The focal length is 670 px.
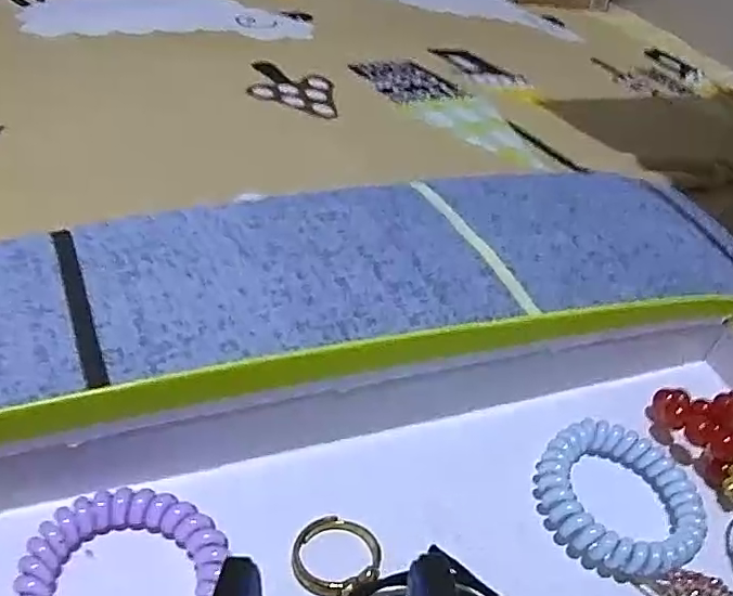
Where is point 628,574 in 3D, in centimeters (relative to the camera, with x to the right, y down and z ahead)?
(7.2, 7.2, 15.9)

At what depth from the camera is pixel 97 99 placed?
19.83 inches

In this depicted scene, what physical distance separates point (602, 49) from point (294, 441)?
3.167ft

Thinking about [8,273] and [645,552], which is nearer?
[645,552]

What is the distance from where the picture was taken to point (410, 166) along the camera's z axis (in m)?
0.476

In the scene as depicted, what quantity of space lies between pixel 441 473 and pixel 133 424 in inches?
3.31

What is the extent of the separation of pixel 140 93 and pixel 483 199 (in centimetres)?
34.7

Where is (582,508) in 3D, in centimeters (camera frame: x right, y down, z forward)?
(6.0, 5.6, 17.0)

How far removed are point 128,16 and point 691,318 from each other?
707 mm

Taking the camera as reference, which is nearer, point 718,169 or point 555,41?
point 718,169

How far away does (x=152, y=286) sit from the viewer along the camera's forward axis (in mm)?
217

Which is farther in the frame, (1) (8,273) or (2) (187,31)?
(2) (187,31)

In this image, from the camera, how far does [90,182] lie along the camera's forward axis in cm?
39.9

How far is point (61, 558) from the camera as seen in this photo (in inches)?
5.28

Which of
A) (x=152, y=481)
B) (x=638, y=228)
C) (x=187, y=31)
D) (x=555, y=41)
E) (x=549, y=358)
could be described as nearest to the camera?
(x=152, y=481)

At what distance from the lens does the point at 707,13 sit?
1.104 metres

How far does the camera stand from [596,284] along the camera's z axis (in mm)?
271

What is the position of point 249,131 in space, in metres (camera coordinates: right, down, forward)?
(-0.085, -0.126, 0.486)

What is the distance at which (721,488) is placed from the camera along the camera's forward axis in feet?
0.624

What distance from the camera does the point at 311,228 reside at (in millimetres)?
259

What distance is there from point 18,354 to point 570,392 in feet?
0.581

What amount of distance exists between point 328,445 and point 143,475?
0.051 metres

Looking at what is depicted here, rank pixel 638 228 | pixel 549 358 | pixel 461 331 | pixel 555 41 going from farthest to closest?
pixel 555 41 → pixel 638 228 → pixel 549 358 → pixel 461 331
